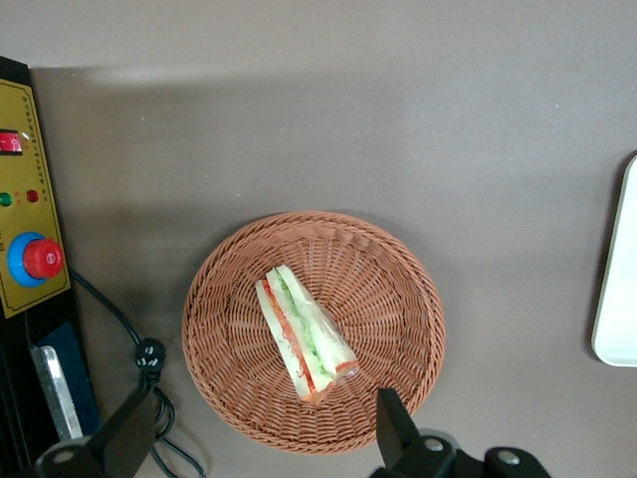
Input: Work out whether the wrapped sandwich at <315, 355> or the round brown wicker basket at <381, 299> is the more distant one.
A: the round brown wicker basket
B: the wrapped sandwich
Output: A
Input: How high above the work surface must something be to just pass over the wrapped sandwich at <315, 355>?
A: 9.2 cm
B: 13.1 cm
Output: B
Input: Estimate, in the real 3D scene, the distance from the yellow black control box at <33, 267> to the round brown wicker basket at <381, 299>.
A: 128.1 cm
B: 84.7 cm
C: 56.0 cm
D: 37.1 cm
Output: D
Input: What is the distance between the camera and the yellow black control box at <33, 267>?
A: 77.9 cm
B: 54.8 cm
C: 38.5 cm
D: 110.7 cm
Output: C
